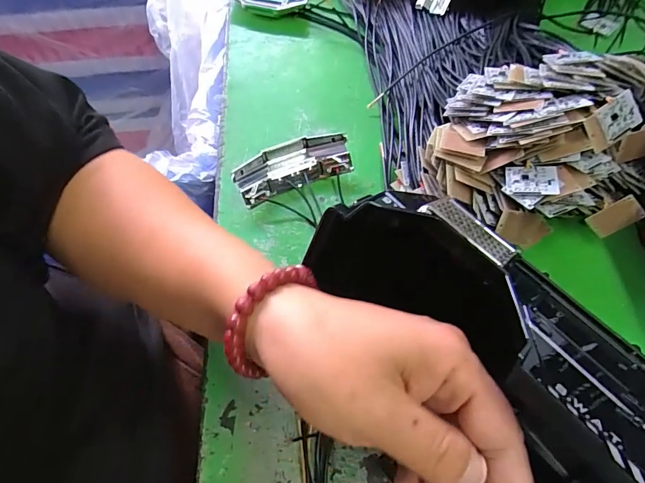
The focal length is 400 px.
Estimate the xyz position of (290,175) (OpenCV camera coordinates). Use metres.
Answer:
(-0.027, -0.056, 0.340)

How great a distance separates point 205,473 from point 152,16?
25.44 inches

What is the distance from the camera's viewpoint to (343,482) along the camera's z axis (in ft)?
0.786

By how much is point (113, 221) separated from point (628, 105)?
34.0 cm

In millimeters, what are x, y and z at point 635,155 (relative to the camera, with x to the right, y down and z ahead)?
(242, -66, 313)

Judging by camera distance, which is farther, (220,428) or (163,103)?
(163,103)

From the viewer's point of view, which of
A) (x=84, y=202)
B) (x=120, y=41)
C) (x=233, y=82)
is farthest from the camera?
(x=120, y=41)

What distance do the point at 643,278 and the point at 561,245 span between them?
6.0 centimetres

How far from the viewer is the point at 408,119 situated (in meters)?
0.365

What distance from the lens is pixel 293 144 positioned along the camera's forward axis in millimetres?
344

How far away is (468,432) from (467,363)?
0.027 meters

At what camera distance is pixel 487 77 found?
310 mm

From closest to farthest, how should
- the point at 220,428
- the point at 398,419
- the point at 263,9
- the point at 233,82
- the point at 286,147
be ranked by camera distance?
the point at 398,419, the point at 220,428, the point at 286,147, the point at 233,82, the point at 263,9

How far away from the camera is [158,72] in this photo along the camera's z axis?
963mm

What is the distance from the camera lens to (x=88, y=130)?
0.259 meters

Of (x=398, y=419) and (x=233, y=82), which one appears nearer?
(x=398, y=419)

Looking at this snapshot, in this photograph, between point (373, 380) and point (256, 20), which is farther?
point (256, 20)

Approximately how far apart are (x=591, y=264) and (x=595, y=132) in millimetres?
102

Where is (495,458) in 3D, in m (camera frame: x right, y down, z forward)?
(0.066, 0.082, 0.153)

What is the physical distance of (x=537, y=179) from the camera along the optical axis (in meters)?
0.278

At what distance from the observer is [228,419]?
257 mm

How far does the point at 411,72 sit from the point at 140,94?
85.3 centimetres

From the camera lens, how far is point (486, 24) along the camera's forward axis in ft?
1.284
